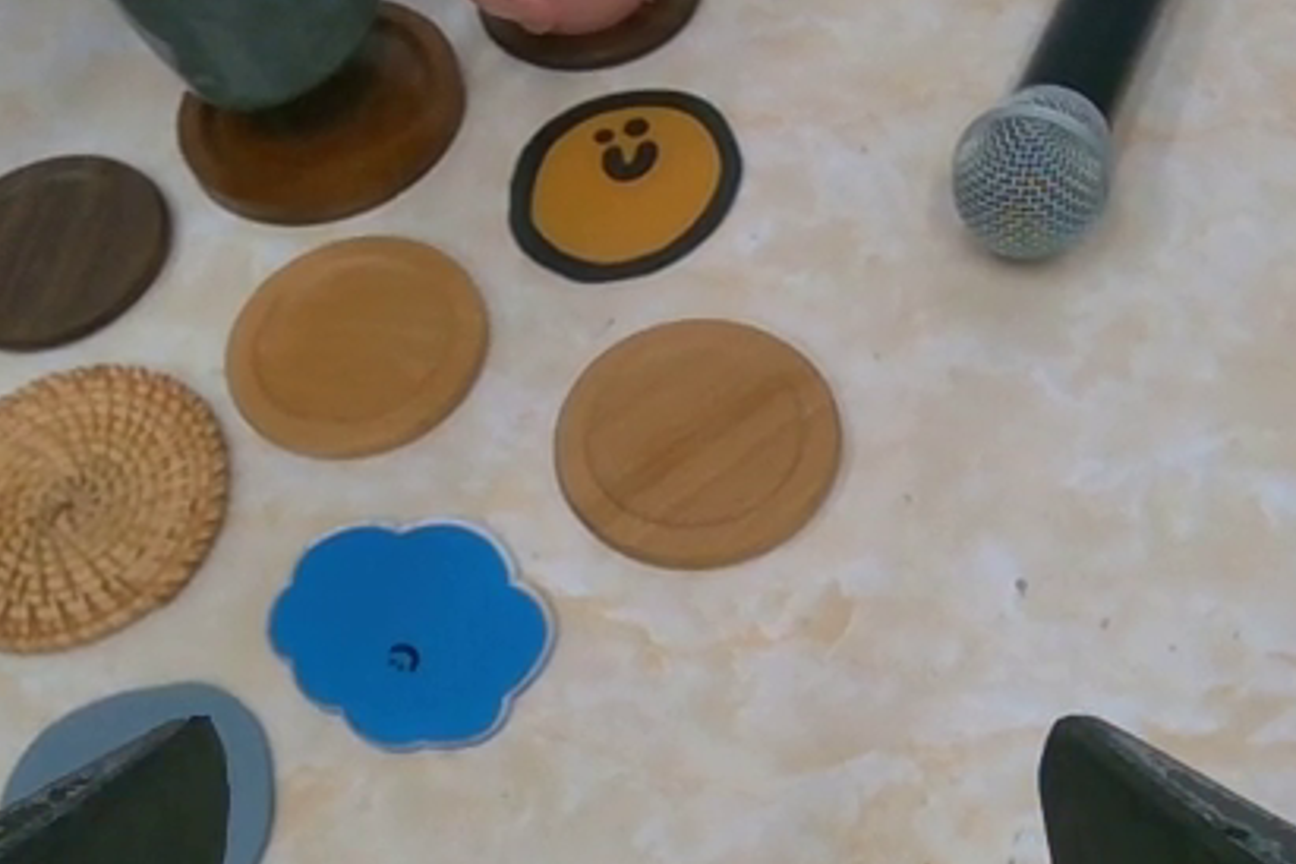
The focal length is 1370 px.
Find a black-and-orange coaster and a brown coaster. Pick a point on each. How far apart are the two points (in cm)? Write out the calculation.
Black-and-orange coaster: pixel (625, 181), depth ≈ 49.1 cm
Brown coaster: pixel (80, 484), depth ≈ 44.7 cm
Difference across the image ≈ 21.0 cm
Depth difference = 49.1 − 44.7 = 4.4 cm
Total distance = √(difference across the image² + depth difference²) = √(21.0² + 4.4²) = 21.5 cm
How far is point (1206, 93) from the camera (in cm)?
48.7
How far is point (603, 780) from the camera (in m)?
0.386
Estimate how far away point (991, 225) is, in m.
0.439
